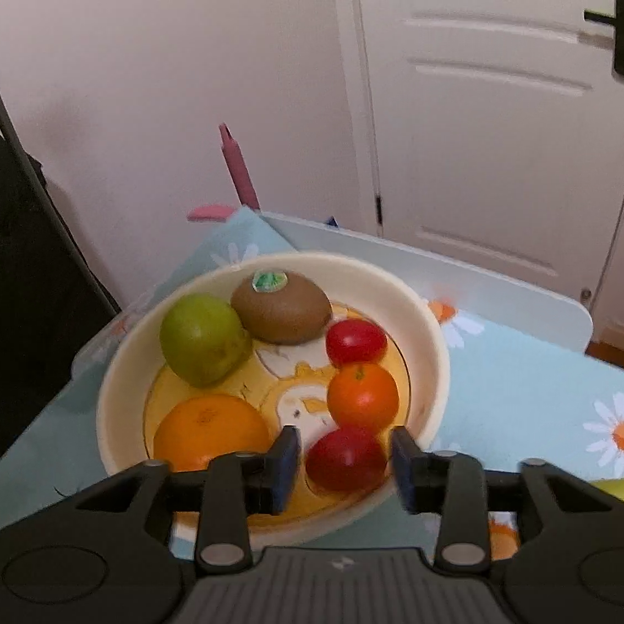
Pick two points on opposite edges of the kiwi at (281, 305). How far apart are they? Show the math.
Physical span ~ 4.6 cm
Opposite edges: (281, 271), (281, 345)
Apparent span = 345 - 271 = 74 px
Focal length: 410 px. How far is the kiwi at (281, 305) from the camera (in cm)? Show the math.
Depth = focal length * physical span / apparent span = 410 * 4.6 / 74 = 25.5 cm
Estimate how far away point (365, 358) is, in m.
0.230
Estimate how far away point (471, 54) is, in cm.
81.9
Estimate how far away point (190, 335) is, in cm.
21.8
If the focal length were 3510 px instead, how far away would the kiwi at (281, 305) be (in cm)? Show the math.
Depth = focal length * physical span / apparent span = 3510 * 4.6 / 74 = 218.2 cm
